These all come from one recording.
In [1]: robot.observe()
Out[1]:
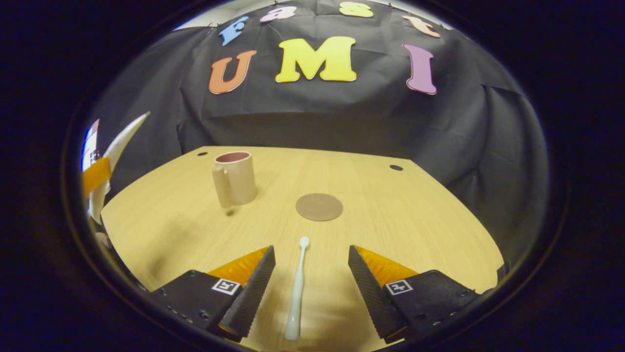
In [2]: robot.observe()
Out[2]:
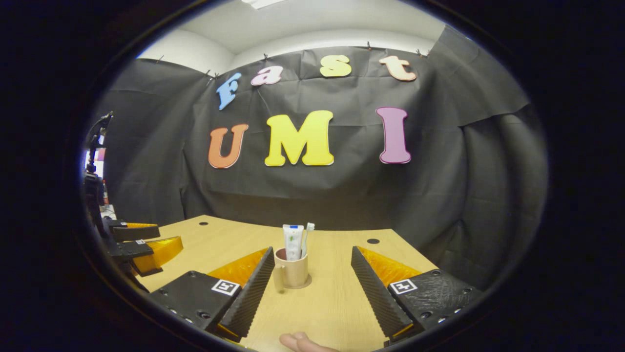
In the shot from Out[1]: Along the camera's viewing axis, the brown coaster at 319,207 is 30 cm out.
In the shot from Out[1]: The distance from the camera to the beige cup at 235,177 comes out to 26 cm.
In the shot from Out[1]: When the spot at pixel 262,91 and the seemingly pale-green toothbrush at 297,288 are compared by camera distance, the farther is the spot at pixel 262,91.
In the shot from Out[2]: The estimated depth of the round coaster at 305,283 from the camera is 31 cm.
